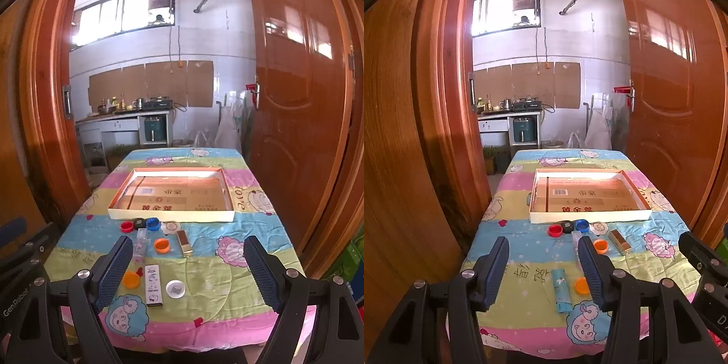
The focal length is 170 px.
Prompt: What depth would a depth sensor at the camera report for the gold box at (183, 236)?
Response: About 32.7 centimeters.

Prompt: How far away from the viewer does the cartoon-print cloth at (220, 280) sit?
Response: About 25.2 centimeters.

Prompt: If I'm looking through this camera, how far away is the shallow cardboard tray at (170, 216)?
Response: About 38.1 centimeters.

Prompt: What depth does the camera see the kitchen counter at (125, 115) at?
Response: About 172.9 centimeters.

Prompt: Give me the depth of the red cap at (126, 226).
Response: About 37.1 centimeters.

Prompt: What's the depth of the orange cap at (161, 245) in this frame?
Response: About 32.3 centimeters.

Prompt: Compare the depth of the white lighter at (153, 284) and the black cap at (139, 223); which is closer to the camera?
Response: The white lighter.

